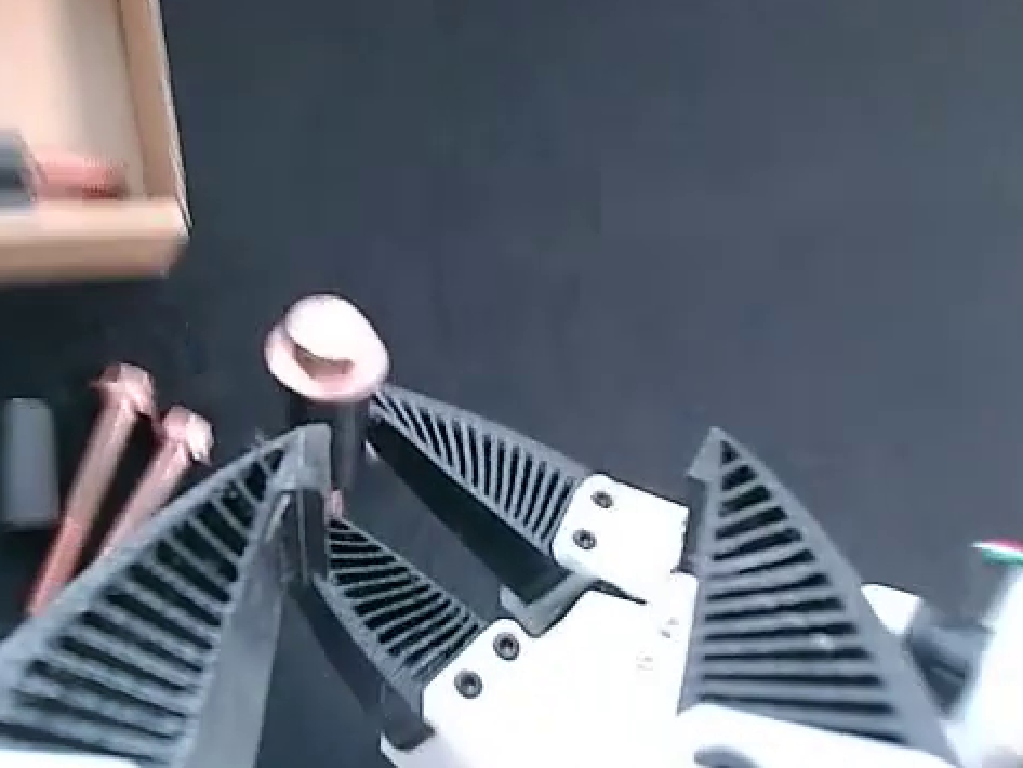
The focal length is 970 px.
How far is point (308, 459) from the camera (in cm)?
12.3
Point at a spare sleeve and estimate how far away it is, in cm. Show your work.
Pixel: (27, 466)
Edges: (29, 399), (29, 528)
Size in the image = 528 - 399 = 129 px
Physical size: about 4.0 cm
Depth = focal length * physical size / size in the image = 970 * 4.0 / 129 = 30.1 cm
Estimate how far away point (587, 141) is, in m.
0.419
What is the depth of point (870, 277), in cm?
45.1
